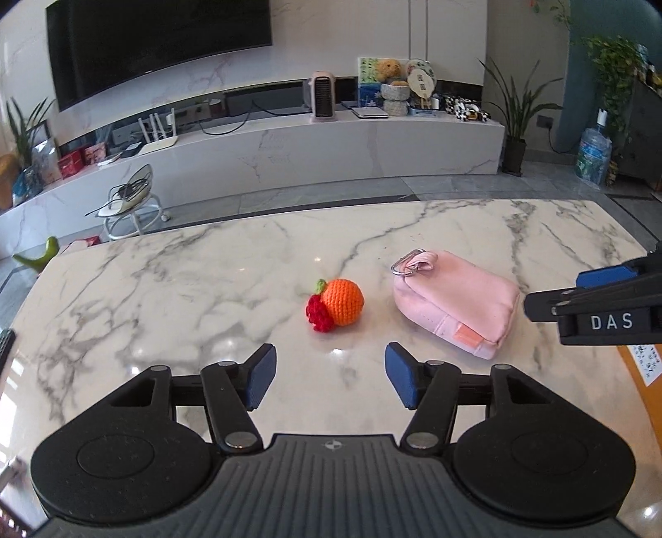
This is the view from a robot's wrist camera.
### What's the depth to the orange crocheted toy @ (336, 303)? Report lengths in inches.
About 10.8 inches

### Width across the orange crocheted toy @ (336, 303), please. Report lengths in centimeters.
About 5.3 centimeters

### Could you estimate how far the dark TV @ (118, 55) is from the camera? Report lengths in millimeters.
About 917 millimeters

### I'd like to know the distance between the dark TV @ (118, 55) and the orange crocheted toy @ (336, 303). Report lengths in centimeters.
About 163.8 centimeters

